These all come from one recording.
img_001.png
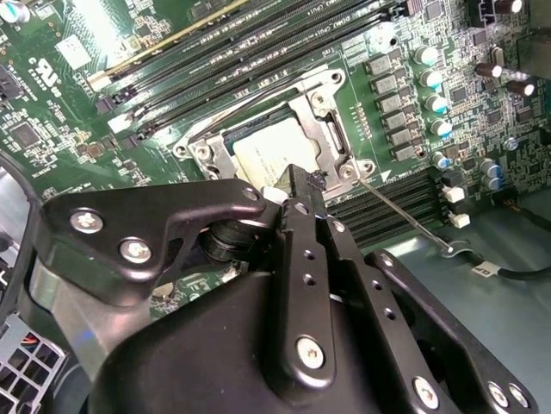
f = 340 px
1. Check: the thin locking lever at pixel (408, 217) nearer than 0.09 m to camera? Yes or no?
No
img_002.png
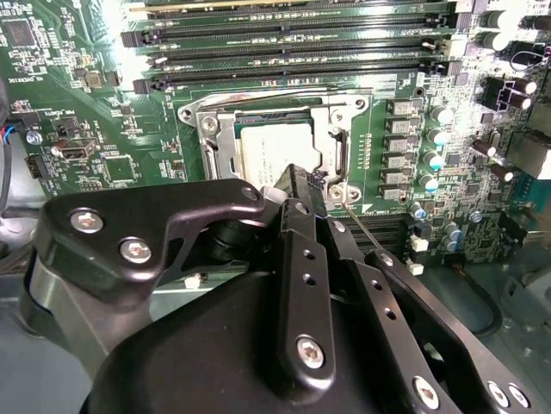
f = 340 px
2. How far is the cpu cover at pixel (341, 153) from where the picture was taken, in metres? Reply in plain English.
From the look of it, the cpu cover at pixel (341, 153) is 0.193 m from the camera.
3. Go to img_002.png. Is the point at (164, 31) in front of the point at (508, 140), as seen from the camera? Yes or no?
Yes
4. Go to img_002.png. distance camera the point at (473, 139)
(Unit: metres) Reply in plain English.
The point at (473, 139) sits 0.195 m from the camera.
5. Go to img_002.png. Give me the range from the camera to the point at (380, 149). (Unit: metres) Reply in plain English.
In camera coordinates, the point at (380, 149) has a depth of 0.197 m.
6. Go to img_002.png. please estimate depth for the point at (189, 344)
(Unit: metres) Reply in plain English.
The distance from the camera to the point at (189, 344) is 0.063 m.
